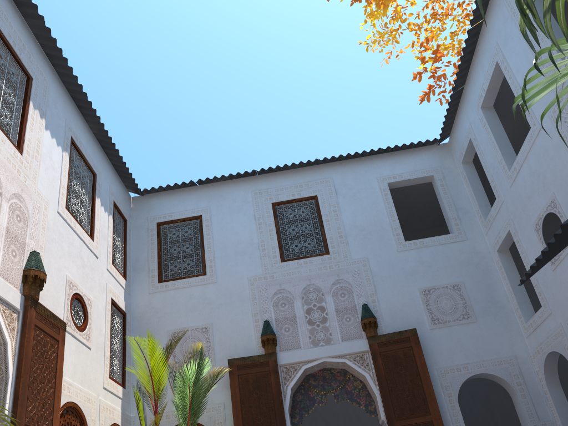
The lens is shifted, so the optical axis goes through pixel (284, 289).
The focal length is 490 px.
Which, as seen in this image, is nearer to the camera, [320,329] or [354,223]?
[320,329]

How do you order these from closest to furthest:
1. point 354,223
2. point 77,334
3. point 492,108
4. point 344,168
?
point 77,334 < point 492,108 < point 354,223 < point 344,168

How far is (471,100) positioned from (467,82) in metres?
0.24

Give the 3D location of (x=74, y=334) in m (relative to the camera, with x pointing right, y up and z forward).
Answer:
(-1.96, -0.42, 4.54)

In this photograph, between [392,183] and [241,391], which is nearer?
[241,391]

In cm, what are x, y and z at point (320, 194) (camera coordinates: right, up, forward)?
(51, 132, 676)

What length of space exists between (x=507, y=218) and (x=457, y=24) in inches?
285

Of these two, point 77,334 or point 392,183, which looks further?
point 392,183

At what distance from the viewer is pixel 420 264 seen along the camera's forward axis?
614 cm

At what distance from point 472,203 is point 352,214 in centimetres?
159

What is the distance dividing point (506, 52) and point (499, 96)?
1.49 meters

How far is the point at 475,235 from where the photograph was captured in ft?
20.5

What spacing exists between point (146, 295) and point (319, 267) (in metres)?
2.27

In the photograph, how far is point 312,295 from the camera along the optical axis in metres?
6.08

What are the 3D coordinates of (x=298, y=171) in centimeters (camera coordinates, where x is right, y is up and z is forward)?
(20, 170, 699)

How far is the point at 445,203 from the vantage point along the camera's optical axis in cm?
651

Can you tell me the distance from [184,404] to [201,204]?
3.15 meters

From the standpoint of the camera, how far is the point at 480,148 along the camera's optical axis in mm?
5931

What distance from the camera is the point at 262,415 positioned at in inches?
212

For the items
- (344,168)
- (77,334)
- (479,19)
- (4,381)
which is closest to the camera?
(4,381)

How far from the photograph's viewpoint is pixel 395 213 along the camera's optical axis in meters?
6.51

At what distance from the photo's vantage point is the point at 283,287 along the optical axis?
6.17 m

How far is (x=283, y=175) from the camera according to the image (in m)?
6.98
